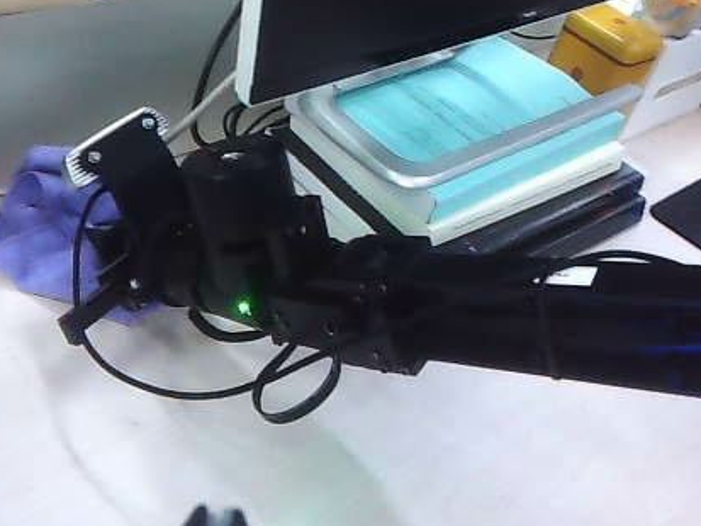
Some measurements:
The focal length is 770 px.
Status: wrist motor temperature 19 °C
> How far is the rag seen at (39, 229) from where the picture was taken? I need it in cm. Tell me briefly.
53.8 centimeters.
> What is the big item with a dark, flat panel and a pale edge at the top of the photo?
It is a computer monitor, only partly in view.
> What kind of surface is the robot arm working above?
It is above a white or very pale tabletop.
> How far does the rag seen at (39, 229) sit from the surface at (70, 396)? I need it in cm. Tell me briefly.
The distance is about 12.6 centimeters.
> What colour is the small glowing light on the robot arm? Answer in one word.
Green
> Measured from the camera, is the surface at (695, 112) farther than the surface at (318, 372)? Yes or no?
yes
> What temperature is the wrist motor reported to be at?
The wrist motor is reported to be at 19 °C.
